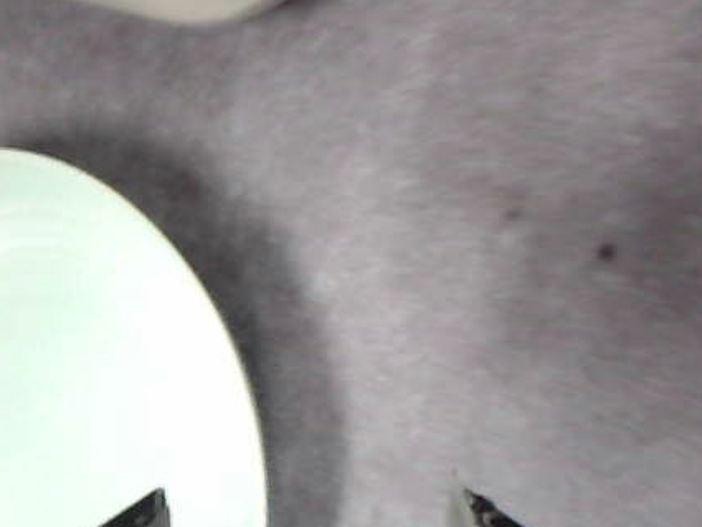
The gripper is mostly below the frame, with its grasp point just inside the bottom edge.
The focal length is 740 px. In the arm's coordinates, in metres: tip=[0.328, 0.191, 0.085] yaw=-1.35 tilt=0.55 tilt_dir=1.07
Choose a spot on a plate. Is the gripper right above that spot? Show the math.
Plate: pixel (15, 365)
Where the gripper would land: (428, 456)
Error right in the picture: about -0.147 m
Error up in the picture: about 0.022 m
Picture right, in the arm's axes = (cos(yaw), sin(yaw)) = (cos(-1.35), sin(-1.35)) = (0.219, -0.976)
Picture up, in the arm's axes = (-sin(yaw), cos(yaw)) = (0.976, 0.219)
Move = error right * picture right + error up * picture up = -0.147 * (0.219, -0.976) + 0.022 * (0.976, 0.219) = (-0.011, 0.148) m
New position = tip + move = (0.328, 0.191) + (-0.011, 0.148) = (0.317, 0.339) m
Length of the move = sqrt((-0.011)^2 + 0.148^2) = 0.148 m
Lined up (within 0.02 m)? 0.148 >= 0.02, so no
